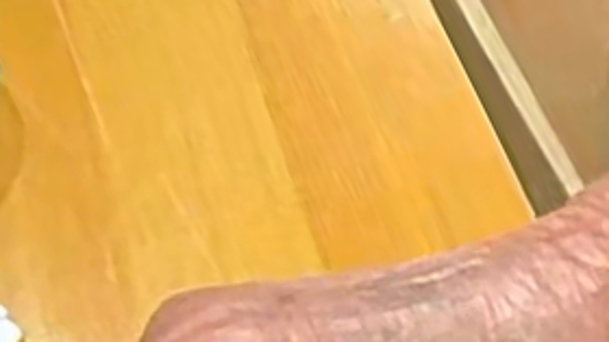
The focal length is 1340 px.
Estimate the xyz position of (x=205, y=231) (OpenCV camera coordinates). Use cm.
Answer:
(-2.5, 1.5, 33.8)

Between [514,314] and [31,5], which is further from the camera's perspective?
[31,5]

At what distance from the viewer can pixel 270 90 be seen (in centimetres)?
36.4

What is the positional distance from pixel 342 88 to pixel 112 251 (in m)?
0.078

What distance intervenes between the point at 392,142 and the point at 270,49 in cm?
4.8

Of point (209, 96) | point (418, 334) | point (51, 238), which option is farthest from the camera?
point (209, 96)

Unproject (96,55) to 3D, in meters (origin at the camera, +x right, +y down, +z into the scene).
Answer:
(-0.058, -0.032, 0.372)

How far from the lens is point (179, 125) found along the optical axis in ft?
1.175

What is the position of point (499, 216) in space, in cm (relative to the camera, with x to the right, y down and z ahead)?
(4.8, 1.1, 33.2)

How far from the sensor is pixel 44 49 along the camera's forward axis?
0.373 metres

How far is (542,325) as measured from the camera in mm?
191

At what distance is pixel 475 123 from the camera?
34.2 centimetres

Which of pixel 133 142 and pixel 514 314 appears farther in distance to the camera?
pixel 133 142

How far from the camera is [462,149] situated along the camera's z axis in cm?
34.1

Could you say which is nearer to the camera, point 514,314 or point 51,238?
point 514,314

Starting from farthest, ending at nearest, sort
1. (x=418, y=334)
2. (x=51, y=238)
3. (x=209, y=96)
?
(x=209, y=96) → (x=51, y=238) → (x=418, y=334)

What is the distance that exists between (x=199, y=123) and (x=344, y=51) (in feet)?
0.151

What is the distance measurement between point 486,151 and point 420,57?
3.8cm

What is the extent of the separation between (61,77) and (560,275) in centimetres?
20.0

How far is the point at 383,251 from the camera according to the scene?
13.19 inches

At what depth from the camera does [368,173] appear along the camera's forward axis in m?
0.345

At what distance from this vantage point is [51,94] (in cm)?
36.0
